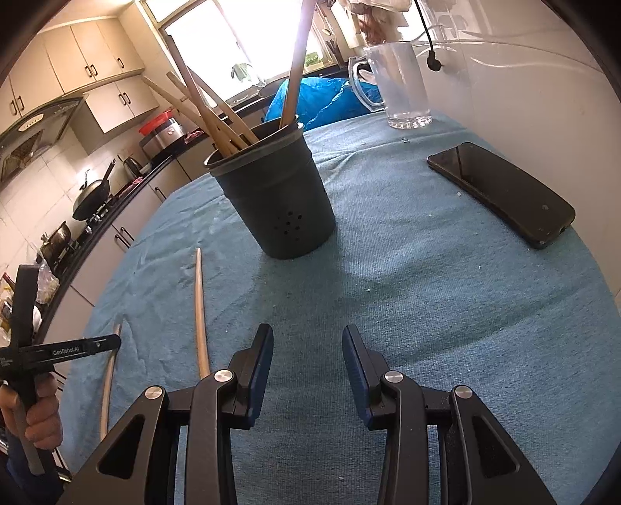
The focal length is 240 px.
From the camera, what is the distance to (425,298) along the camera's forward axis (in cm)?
13.1

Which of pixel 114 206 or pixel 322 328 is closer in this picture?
pixel 322 328

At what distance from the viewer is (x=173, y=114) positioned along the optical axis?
1.524 meters

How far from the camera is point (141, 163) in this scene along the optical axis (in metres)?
1.544

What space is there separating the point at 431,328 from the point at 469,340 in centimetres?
2.4

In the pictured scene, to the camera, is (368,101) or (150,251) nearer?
(368,101)

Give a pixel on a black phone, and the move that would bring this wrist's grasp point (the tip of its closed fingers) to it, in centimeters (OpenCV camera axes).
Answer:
[501, 192], offset (16.7, -10.2, 1.7)

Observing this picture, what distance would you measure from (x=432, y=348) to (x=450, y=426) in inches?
2.46

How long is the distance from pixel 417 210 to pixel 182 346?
23.4 centimetres

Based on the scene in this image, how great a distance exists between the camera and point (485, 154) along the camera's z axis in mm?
183

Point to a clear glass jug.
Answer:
[400, 86]

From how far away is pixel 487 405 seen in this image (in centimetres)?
7.6

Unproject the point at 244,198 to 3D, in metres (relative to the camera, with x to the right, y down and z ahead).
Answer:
(-0.043, -0.050, 0.159)

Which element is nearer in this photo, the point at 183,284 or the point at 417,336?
the point at 417,336

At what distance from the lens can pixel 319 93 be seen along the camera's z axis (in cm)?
59.2

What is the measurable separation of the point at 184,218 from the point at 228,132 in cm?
26.4

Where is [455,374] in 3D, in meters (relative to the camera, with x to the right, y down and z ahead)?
(0.076, 0.054, 0.095)

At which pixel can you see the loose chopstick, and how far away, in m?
[200,311], 0.194 m

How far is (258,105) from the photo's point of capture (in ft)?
3.761

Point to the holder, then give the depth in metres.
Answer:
[280,202], 0.162 metres

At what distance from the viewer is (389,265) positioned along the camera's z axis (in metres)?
0.157
